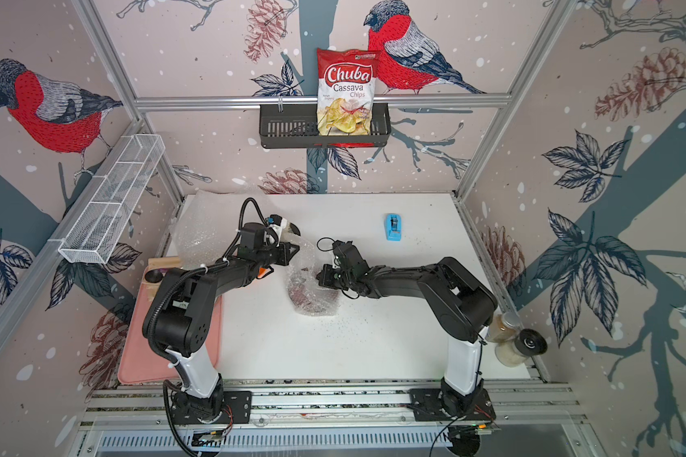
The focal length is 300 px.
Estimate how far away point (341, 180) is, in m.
1.226
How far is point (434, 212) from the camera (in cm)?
117.6
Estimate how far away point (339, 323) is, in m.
0.889
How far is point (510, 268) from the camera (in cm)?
98.5
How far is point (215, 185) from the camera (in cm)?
122.9
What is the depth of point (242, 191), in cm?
123.8
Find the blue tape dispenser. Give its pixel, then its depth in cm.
(394, 224), 108.1 cm
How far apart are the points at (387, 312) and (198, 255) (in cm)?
64.0
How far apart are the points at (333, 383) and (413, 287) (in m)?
0.403
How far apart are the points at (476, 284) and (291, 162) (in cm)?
79.0
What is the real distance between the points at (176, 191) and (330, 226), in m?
0.648
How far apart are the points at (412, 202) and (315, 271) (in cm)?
53.6
